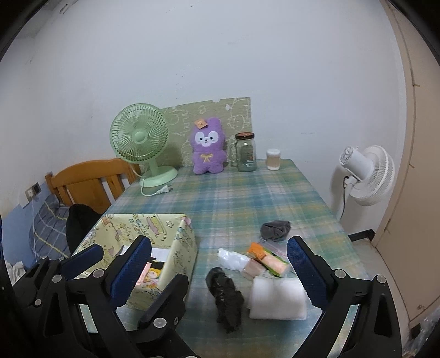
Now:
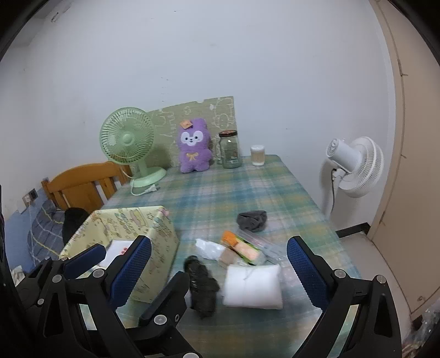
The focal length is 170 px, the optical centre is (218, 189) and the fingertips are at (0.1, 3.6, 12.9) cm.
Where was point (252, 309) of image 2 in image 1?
[277, 320]
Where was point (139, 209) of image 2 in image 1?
[157, 216]
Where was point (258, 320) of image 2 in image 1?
[283, 331]
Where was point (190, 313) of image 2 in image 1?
[215, 326]
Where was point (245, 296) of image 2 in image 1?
[270, 308]
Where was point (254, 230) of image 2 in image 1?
[276, 239]
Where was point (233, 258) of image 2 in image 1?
[258, 270]
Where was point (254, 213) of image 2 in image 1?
[279, 224]
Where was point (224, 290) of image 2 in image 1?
[250, 303]
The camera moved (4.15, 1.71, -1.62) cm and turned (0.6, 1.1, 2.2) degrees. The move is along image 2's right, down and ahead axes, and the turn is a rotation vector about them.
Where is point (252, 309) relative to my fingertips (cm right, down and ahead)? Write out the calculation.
Same point in image 1: (277, 320)
Lens distortion: too large to triangulate
Depth by eye ≈ 20.1 cm
Right of the camera ≈ 4.9 cm
Down from the camera ≈ 17.5 cm
From the fingertips = (right, down, depth) - fingertips = (4.9, 17.5, 20.1) - (0.1, 3.6, 12.9) = (4.8, 13.9, 7.2) cm
Between the fingers? no
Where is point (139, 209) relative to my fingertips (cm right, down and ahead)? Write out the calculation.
Same point in image 1: (157, 216)
Lens distortion: too large to triangulate
Depth by eye ≈ 30.5 cm
Right of the camera ≈ -15.6 cm
Down from the camera ≈ 3.9 cm
From the fingertips = (right, down, depth) - fingertips = (-15.6, 3.9, 30.5) - (0.1, 3.6, 12.9) = (-15.7, 0.3, 17.6) cm
Between the fingers? no
